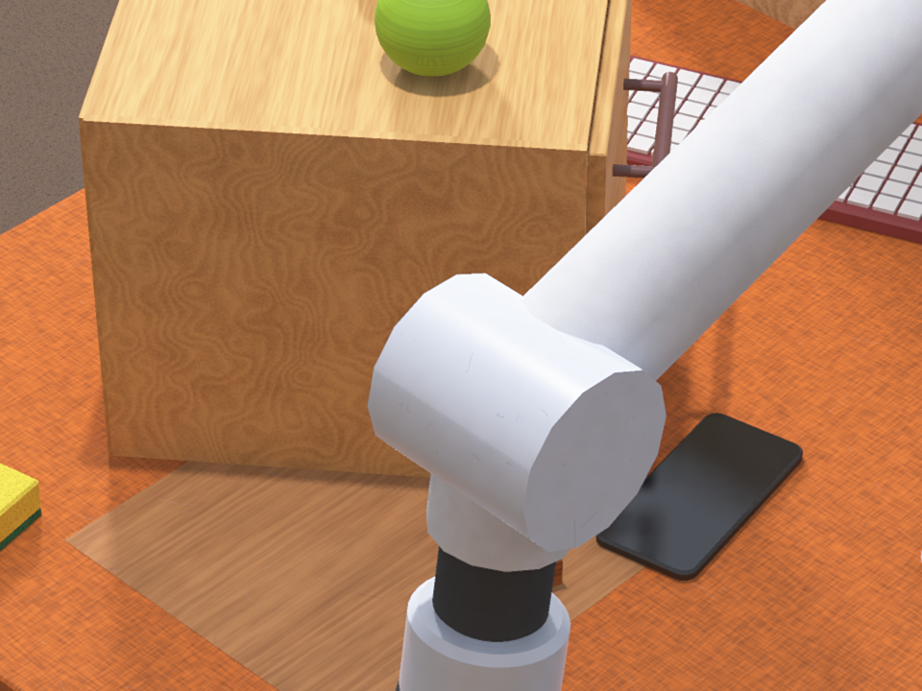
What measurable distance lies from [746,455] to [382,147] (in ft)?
1.141

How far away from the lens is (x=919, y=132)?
8.282 ft

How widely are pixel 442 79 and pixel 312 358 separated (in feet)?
0.669

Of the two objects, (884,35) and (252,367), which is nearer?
(884,35)

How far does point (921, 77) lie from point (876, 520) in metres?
0.538

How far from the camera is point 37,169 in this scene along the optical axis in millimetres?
3717

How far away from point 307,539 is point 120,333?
0.591 ft

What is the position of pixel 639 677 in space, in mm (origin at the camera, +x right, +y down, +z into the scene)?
(110, 204, 2096)

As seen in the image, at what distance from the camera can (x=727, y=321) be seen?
237.4 cm

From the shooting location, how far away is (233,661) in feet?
6.915

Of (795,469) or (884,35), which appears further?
(795,469)

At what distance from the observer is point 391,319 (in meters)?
2.165

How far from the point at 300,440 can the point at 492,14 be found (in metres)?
0.306

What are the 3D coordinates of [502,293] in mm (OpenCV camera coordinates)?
(21, -26, 1679)

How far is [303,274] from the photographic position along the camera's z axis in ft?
7.055

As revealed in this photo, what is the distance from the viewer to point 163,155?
2.105 metres

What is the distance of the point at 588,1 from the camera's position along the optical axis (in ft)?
7.217

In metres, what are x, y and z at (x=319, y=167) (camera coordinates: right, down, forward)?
(-0.087, -0.110, 2.097)

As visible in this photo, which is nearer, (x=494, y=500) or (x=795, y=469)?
(x=494, y=500)

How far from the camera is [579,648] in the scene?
6.942 feet

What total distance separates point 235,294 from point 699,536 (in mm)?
335
